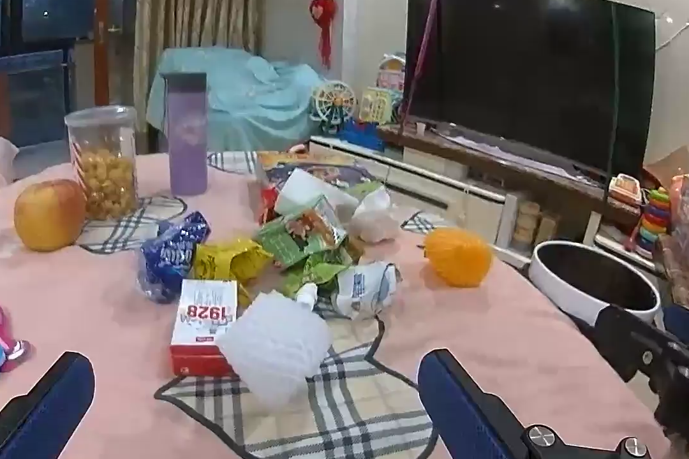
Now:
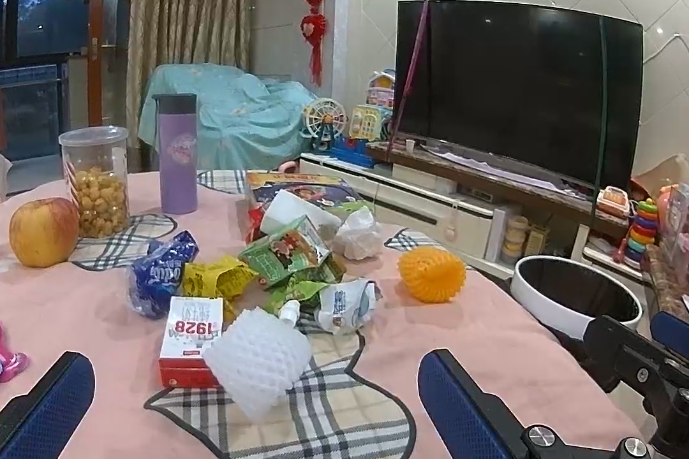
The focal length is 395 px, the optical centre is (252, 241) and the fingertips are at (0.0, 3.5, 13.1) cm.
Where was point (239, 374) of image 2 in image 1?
[254, 362]
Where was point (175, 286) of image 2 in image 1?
[186, 269]
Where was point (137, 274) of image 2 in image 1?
[147, 256]
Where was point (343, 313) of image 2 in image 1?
[362, 297]
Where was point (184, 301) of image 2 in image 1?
[195, 284]
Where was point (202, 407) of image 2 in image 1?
[216, 396]
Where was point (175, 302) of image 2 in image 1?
[186, 285]
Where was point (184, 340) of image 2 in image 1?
[197, 326]
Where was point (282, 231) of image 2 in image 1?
[299, 211]
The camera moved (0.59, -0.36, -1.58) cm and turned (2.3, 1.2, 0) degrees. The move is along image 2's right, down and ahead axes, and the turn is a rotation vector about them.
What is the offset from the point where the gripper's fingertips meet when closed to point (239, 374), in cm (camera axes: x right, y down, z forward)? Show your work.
In image 1: (254, 362)
Lens distortion: small
With the camera's turn undone = (254, 362) rotated by (-2.3, -1.2, 0) degrees = (246, 380)
Shift in x = 246 - 239 = 7 px, too small to triangulate
Estimated depth ~ 23.1 cm
Right of the camera ~ -0.8 cm
Down from the camera ~ 8.1 cm
From the fingertips = (right, down, depth) - fingertips = (-0.8, 8.1, 23.1) - (0.0, 3.5, 13.1) = (-0.8, 4.6, 10.0) cm
Would the fingertips close on that exact spot? no
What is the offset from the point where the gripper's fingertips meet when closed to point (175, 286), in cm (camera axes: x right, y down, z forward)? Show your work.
In image 1: (186, 269)
Lens distortion: small
With the camera's turn undone = (186, 269) rotated by (-2.3, -1.2, 0) degrees = (177, 285)
Shift in x = 177 - 175 = 2 px, too small to triangulate
Estimated depth ~ 37.0 cm
Right of the camera ~ -7.4 cm
Down from the camera ~ 4.3 cm
From the fingertips = (right, down, depth) - fingertips = (-7.4, 4.3, 37.0) - (0.0, 3.5, 13.1) = (-7.4, 0.8, 23.9) cm
Would the fingertips close on that exact spot? no
